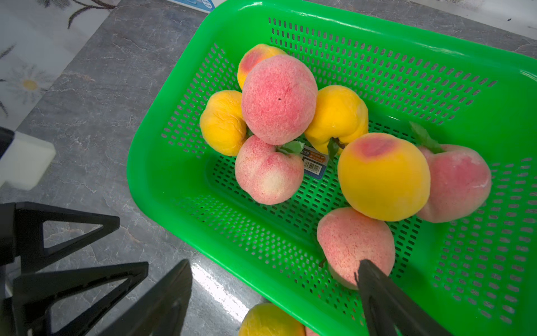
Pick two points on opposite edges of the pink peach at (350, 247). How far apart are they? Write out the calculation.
Physical size ≈ 6.6 cm
Edge pixels: (325, 257), (391, 232)
Apparent size = √((391 − 325)² + (257 − 232)²) = 71 px
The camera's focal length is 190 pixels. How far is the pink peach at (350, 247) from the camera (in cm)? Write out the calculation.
Distance = focal length × physical size / apparent size = 190 × 6.6 / 71 = 17.7 cm
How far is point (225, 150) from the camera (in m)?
0.236
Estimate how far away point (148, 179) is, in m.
0.202
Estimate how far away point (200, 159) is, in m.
0.274
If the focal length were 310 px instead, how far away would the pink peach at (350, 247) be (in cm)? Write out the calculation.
Distance = focal length × physical size / apparent size = 310 × 6.6 / 71 = 28.8 cm
